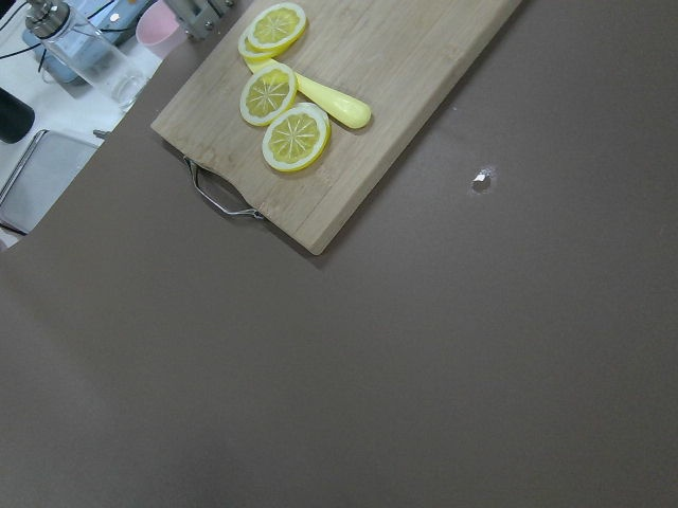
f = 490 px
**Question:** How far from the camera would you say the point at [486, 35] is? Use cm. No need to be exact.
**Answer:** About 38 cm

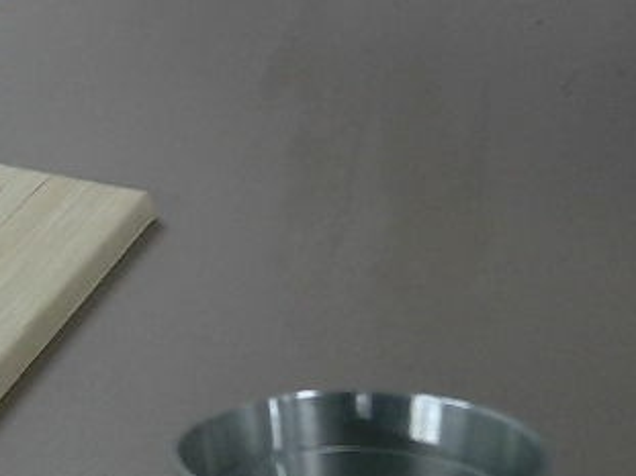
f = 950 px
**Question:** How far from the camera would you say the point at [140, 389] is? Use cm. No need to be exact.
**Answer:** About 40 cm

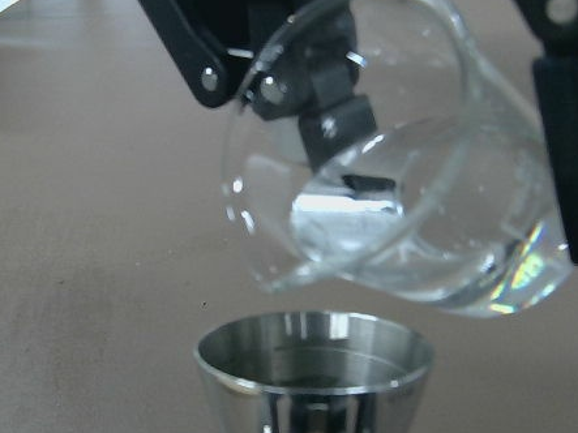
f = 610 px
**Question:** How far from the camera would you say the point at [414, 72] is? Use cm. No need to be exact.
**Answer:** About 12 cm

